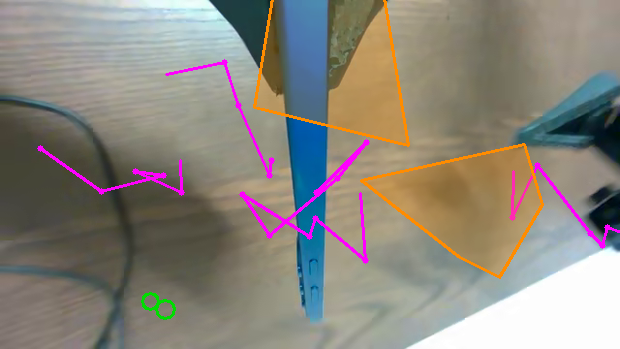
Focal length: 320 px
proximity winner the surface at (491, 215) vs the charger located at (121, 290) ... The charger located at (121, 290).
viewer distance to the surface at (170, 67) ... 11 inches.
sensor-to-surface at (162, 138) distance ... 11 inches.
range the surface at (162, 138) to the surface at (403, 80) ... 11 inches.
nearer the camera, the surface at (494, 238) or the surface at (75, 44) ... The surface at (75, 44).
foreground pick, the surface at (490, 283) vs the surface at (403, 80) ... The surface at (403, 80).
